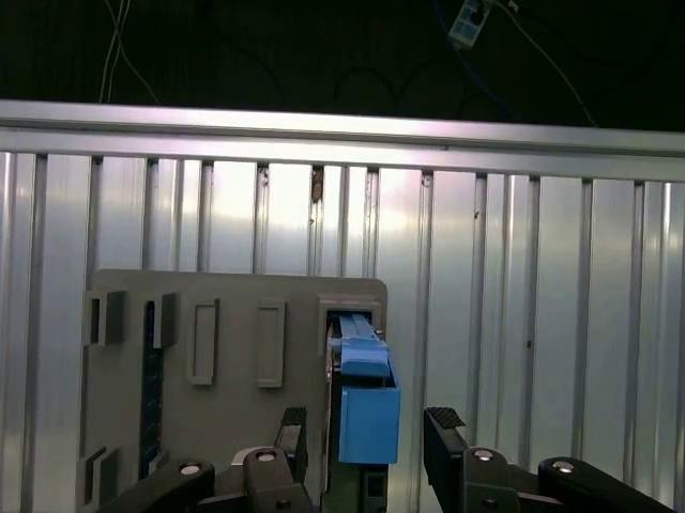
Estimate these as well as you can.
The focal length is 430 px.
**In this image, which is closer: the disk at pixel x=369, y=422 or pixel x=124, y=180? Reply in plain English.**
Comparing the disk at pixel x=369, y=422 with pixel x=124, y=180, the nearer to the camera is the disk at pixel x=369, y=422.

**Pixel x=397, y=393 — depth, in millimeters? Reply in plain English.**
Measured from the camera, pixel x=397, y=393 is 149 mm away.

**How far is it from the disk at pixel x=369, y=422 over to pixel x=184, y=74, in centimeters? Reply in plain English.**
Going straight from the disk at pixel x=369, y=422 to pixel x=184, y=74 covers 120.9 cm.

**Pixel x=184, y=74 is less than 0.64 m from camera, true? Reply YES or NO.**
NO

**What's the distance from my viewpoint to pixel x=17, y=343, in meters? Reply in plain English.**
The distance from the camera to pixel x=17, y=343 is 0.303 m.

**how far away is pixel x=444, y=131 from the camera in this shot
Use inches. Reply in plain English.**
Along the camera's viewing axis, pixel x=444, y=131 is 12.1 in out.

